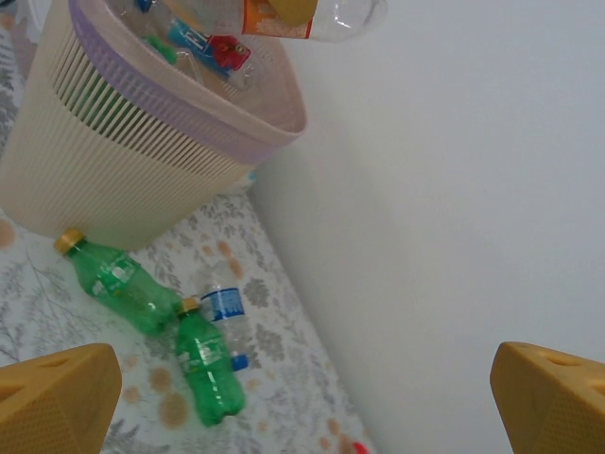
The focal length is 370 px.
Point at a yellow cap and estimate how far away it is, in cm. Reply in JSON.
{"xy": [72, 236], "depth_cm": 42.4}
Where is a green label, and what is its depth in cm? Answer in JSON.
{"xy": [114, 276], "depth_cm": 42.4}
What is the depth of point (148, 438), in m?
0.418
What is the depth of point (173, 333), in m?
0.498
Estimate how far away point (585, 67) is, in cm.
51.6
